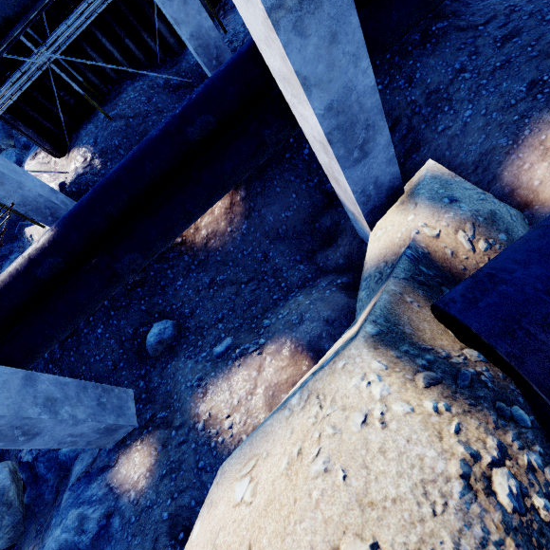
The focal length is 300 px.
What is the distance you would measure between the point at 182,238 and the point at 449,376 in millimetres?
6434

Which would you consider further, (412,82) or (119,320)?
(119,320)

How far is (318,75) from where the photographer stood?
2361mm

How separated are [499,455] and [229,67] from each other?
199 inches

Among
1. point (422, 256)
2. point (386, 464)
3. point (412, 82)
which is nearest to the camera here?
point (386, 464)

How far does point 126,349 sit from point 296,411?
241 inches

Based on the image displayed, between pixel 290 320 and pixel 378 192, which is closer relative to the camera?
pixel 378 192

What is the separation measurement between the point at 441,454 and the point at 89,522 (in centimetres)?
546

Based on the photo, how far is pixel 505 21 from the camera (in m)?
4.45

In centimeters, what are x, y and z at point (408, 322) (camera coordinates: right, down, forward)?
(83, 29, 187)

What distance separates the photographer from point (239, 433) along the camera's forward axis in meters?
4.16

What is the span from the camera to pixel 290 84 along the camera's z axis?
8.40ft

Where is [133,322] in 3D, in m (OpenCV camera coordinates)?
(-3.03, 1.02, 6.61)

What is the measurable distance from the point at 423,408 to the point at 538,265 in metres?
1.02

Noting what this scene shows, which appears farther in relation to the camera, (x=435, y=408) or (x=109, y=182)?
(x=109, y=182)

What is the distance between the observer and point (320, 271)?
5.57m

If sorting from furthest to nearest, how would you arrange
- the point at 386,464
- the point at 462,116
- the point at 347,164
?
the point at 462,116 → the point at 347,164 → the point at 386,464

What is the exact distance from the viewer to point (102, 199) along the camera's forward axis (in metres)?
4.65

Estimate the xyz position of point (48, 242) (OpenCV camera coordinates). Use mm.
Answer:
(-3531, -521, 4804)

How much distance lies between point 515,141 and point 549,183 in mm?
762

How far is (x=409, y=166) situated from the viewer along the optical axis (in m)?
5.00

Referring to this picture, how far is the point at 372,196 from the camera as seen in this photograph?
3541mm

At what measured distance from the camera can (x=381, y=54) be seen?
15.0ft
